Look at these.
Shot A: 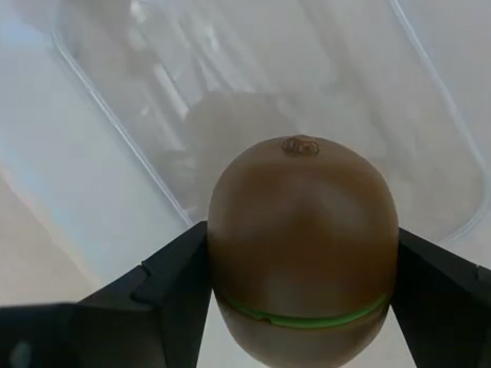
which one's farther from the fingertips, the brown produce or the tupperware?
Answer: The tupperware
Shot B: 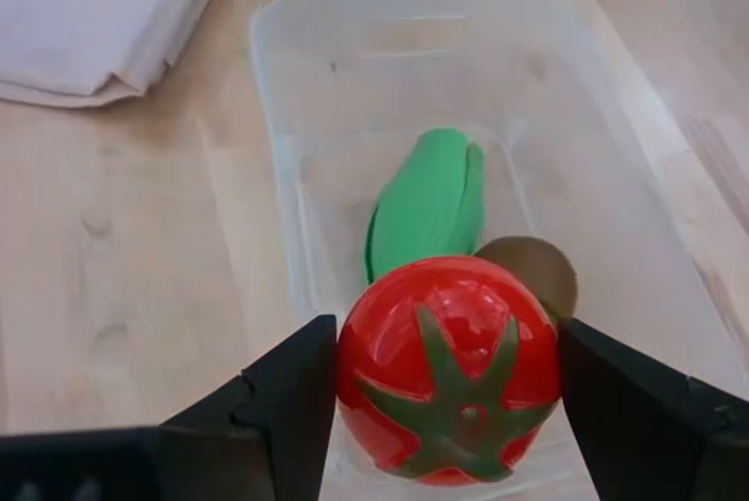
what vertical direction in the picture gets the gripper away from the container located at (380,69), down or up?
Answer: Down
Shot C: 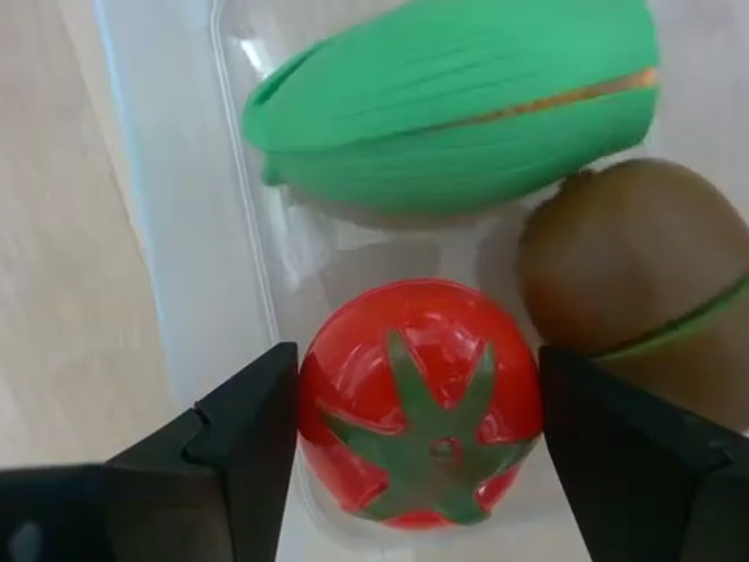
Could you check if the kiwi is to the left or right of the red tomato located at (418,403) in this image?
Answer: Right
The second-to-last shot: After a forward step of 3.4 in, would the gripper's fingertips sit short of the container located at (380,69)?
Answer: Yes
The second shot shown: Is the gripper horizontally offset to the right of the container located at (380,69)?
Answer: Yes
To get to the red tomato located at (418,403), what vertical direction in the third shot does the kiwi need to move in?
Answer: Down
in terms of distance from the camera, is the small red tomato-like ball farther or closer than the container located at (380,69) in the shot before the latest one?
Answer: Closer
